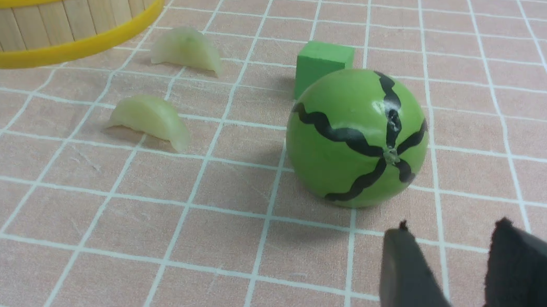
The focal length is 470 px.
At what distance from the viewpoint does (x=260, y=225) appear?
0.273m

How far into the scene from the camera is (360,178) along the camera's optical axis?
247mm

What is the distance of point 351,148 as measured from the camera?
240mm

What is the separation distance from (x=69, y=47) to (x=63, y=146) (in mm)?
107

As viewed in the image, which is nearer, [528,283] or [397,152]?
[528,283]

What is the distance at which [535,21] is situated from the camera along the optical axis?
1.503ft

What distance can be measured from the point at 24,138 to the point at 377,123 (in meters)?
0.239

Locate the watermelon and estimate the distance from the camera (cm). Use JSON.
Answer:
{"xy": [357, 138], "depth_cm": 23.9}

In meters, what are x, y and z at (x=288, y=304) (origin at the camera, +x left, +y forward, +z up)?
(-0.007, 0.238, -0.076)

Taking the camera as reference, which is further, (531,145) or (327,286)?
(531,145)

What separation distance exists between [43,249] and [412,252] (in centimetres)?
22.6

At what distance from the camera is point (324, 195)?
0.878 feet

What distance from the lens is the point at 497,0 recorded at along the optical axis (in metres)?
0.489

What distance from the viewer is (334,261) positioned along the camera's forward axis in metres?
0.257

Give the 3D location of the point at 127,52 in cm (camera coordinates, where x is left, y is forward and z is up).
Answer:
(12.5, 40.5, 8.7)

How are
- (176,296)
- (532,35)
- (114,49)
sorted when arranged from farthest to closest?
(532,35) → (114,49) → (176,296)

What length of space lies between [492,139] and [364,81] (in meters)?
0.134

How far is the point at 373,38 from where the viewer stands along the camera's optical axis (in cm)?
42.9
